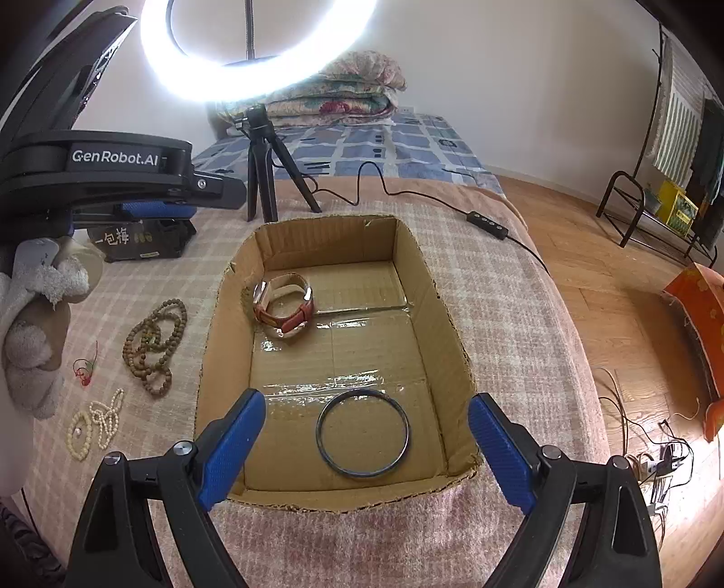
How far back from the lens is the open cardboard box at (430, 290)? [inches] 9.0
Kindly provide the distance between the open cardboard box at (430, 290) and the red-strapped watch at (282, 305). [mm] 149
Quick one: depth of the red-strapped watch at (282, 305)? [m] 0.279
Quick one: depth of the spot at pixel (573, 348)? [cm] 25.3
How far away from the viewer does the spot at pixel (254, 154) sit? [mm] 286
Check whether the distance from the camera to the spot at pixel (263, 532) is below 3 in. no
